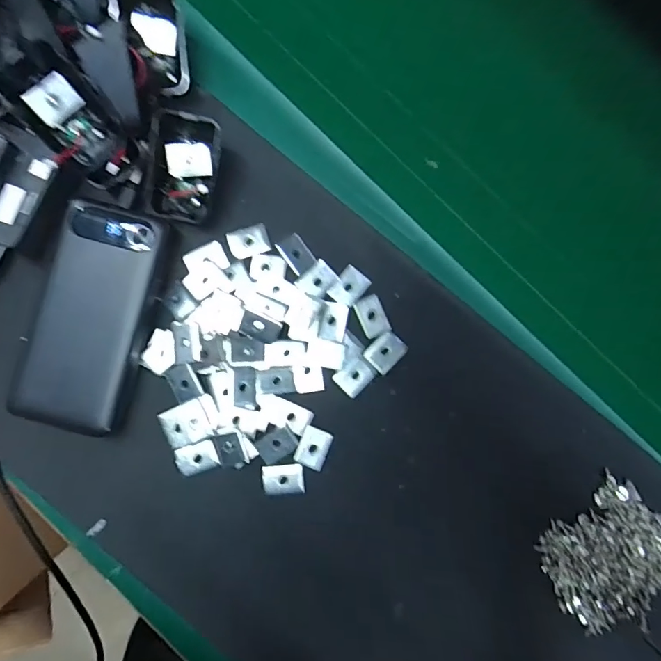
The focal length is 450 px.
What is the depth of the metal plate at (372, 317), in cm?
32.9
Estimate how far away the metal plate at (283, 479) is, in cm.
31.7
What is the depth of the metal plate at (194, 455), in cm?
31.7
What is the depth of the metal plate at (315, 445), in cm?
31.9
